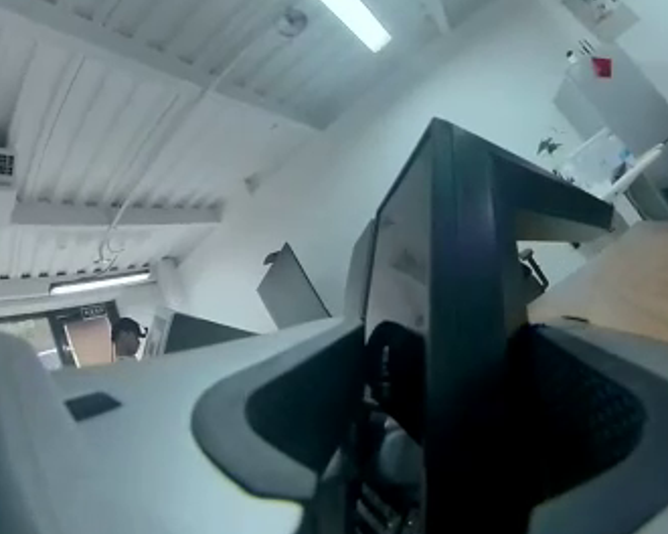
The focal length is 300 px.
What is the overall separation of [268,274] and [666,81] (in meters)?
3.75

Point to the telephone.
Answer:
(450, 344)

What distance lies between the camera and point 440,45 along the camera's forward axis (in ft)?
6.89

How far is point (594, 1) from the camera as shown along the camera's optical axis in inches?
45.81

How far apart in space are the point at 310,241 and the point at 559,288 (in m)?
2.65

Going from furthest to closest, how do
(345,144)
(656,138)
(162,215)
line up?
(162,215) → (345,144) → (656,138)

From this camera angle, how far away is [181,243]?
13.868ft

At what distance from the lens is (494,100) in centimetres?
194.7

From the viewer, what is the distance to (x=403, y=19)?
1.98m

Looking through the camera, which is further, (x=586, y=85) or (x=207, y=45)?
(x=207, y=45)

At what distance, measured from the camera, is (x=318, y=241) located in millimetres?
3112

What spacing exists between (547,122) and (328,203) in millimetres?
2132

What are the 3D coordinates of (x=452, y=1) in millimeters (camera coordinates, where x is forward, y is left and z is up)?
(1876, -913, 2351)

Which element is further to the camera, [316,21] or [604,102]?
[316,21]

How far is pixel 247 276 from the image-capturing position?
3728 millimetres

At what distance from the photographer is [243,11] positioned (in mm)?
1507

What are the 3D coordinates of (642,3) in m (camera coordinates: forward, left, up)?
(0.931, -2.356, 1.992)

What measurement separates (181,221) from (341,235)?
1.81 m
